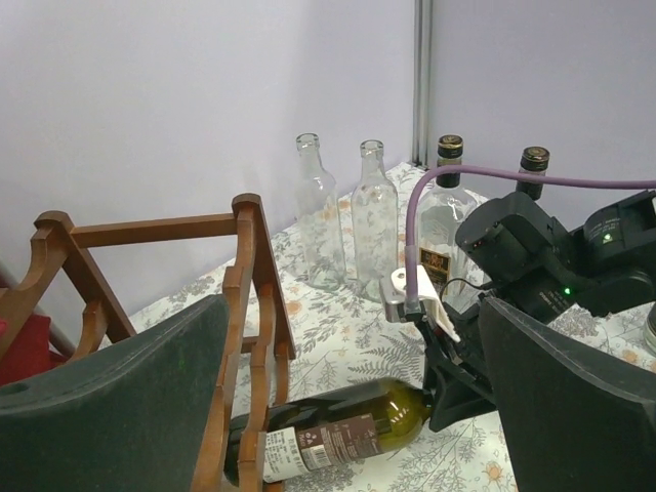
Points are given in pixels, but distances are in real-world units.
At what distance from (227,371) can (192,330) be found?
21.5 cm

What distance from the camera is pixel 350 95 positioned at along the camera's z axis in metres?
0.85

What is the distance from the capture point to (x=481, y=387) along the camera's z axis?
1.295 ft

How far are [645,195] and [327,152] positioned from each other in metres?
0.62

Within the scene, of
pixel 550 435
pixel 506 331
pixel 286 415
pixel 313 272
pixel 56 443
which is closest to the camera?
pixel 56 443

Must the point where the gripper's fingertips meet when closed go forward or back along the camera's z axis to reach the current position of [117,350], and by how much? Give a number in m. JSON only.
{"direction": "back", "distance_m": 0.050}

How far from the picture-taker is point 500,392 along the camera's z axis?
0.12 metres

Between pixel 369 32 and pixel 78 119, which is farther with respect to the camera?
pixel 369 32

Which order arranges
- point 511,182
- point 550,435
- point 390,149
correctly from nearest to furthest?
point 550,435 < point 511,182 < point 390,149

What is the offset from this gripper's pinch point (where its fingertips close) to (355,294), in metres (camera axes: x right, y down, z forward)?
(0.036, 0.059, 0.568)

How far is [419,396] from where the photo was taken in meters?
0.45

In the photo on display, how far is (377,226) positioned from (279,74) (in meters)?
0.32

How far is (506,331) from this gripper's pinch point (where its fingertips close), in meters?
0.05

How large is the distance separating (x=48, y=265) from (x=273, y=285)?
0.754 ft

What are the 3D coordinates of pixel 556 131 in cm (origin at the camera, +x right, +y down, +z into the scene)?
(41.8, -20.9, 77.4)

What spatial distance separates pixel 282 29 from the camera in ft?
2.29

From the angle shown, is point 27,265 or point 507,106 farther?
point 507,106

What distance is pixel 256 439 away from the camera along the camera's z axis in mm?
385

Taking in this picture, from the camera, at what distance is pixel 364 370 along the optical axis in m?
0.60

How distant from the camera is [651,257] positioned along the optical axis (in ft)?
0.99

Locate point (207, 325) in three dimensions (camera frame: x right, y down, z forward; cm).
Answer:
(-3.5, 2.3, 13.1)

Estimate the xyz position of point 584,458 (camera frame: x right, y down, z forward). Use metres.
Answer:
(0.048, 0.040, 0.078)

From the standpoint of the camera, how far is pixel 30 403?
0.07m

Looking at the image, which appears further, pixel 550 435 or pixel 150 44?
pixel 150 44

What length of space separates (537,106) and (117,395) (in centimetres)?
86.0

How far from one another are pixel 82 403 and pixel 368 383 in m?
0.41

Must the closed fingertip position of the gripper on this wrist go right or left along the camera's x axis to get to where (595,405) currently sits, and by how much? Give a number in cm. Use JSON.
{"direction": "right", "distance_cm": 3.8}
